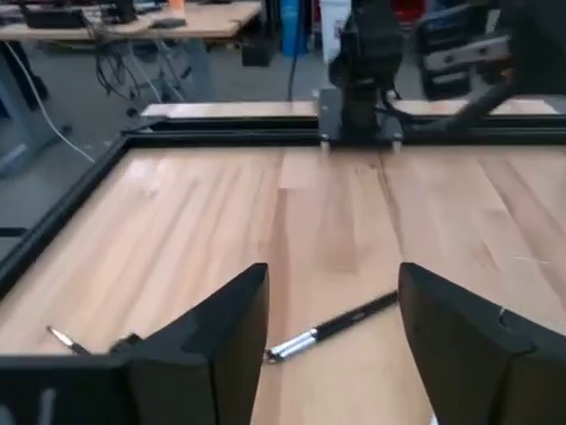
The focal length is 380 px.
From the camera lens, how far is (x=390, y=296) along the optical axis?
1.133 feet

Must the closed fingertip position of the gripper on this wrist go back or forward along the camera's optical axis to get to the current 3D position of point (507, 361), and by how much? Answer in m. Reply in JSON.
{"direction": "back", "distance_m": 0.052}

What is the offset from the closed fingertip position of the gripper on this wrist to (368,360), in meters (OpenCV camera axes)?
(0.053, 0.098, 0.191)

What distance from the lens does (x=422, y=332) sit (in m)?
0.087

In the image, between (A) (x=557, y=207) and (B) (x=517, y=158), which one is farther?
(B) (x=517, y=158)

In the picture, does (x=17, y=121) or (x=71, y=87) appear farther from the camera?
(x=71, y=87)

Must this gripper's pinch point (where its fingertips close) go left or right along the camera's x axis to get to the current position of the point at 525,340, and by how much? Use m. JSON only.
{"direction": "right", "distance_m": 0.024}

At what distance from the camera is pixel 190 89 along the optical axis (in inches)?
98.05

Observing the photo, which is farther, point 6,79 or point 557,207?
point 6,79

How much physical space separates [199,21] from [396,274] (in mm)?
1743

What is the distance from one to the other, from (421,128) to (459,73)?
0.341 meters

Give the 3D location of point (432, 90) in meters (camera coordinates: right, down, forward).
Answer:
(0.108, -0.089, 0.272)

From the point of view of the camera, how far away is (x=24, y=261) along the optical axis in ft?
1.339

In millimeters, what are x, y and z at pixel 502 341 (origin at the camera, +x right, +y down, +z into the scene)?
(36, 21, 60)

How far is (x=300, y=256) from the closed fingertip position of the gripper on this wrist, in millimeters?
293

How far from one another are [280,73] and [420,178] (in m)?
2.774

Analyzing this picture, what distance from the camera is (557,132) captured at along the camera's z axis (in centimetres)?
55.7

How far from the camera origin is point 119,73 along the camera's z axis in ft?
5.855

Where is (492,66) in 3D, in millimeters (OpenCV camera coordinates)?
(133, -93, 236)

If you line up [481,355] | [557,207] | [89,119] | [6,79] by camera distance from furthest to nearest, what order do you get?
[89,119], [6,79], [557,207], [481,355]

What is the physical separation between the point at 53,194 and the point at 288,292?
2.157 m

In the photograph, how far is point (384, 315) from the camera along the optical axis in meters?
0.334

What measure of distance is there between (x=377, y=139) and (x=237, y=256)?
0.956 ft

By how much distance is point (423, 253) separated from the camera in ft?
1.288

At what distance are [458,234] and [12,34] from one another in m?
2.127

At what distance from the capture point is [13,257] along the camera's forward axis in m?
0.407

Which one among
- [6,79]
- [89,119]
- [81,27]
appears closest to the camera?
[81,27]
